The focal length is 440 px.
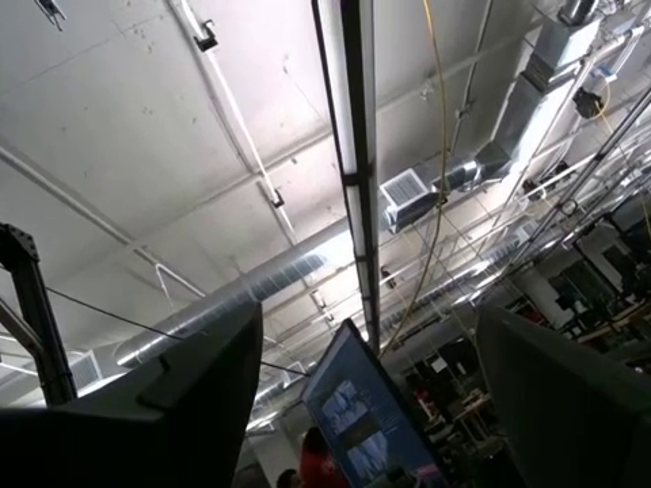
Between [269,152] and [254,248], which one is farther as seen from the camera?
[254,248]

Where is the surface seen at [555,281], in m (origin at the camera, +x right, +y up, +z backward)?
(3.003, -0.487, -5.708)

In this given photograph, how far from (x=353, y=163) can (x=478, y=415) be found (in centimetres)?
426.3

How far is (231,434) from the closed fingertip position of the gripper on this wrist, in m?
0.043

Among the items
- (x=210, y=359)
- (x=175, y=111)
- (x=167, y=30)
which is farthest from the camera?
(x=175, y=111)

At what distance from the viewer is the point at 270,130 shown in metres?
2.881

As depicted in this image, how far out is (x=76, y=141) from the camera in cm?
229.6

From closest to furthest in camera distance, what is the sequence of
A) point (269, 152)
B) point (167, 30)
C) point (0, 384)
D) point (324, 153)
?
point (167, 30) < point (269, 152) < point (324, 153) < point (0, 384)

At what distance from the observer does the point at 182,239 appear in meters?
3.360

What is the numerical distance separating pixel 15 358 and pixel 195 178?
220.4cm

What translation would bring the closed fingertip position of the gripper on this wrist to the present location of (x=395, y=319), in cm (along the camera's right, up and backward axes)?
(92.3, -98.6, -577.5)

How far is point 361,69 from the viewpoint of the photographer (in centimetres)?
156.7

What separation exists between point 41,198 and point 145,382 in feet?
9.455

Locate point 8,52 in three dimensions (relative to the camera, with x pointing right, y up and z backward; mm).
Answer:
(-1308, 793, -1816)

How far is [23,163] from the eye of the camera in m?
2.235

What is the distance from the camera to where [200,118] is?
254.6 cm

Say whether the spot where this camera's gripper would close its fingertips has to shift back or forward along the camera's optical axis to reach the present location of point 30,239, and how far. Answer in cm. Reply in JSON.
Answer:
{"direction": "forward", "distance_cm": 71.3}

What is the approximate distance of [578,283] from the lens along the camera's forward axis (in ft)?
18.196

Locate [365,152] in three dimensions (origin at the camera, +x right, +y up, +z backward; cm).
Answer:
(18.4, 42.1, -202.8)

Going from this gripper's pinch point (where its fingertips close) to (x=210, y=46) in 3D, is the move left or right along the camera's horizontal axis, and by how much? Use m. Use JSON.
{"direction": "left", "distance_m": 0.566}

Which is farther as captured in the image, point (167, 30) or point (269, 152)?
point (269, 152)

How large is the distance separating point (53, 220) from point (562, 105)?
4101 mm

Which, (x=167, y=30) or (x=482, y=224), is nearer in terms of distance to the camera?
(x=167, y=30)

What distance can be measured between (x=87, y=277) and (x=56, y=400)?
9.276 ft

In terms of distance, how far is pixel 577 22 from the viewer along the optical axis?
10.372ft

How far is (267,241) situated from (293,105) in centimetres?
149.1

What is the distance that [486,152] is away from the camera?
14.168 ft
